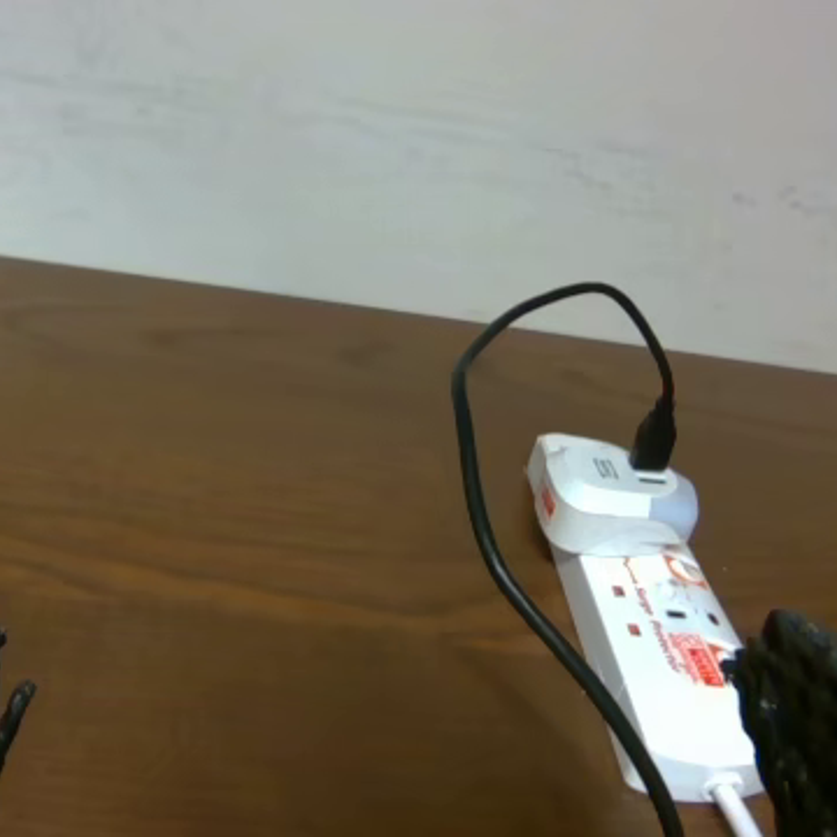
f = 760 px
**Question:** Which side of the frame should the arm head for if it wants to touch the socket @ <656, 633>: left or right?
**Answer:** Right.

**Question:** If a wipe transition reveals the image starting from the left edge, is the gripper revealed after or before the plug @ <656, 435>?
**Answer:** Before.

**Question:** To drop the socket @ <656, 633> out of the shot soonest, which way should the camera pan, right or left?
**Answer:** Left.

